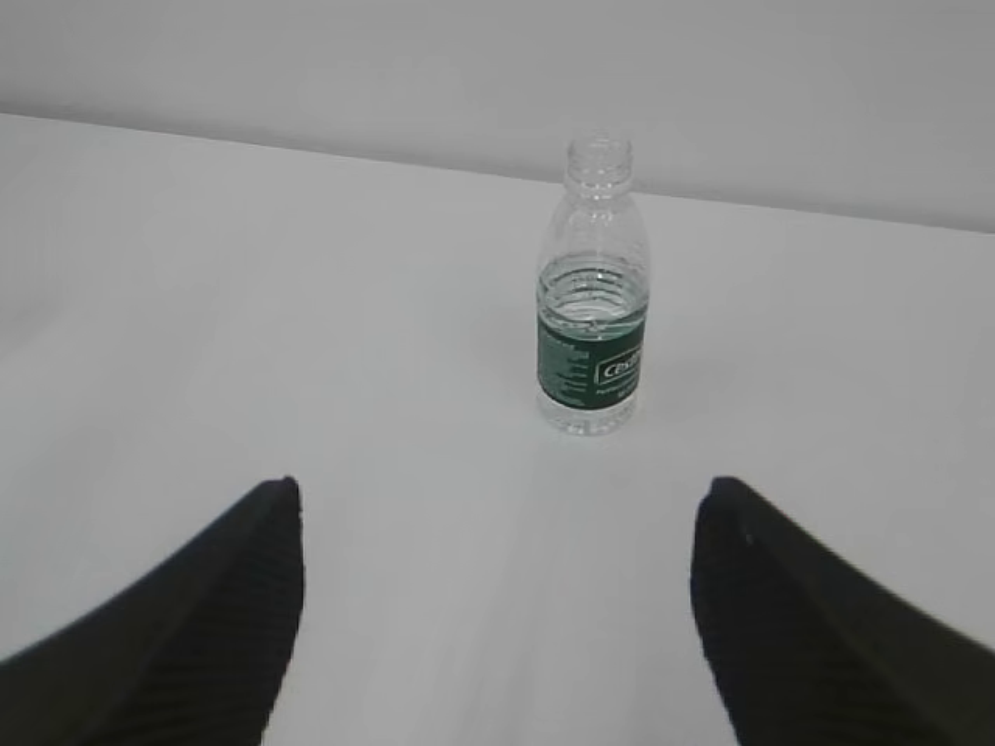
Please say if the bottle is on the left or right of the tool.
Answer:
Right!
Work out how far the bottle is from the camera's viewpoint.
Answer:
Around 37.6 centimetres.
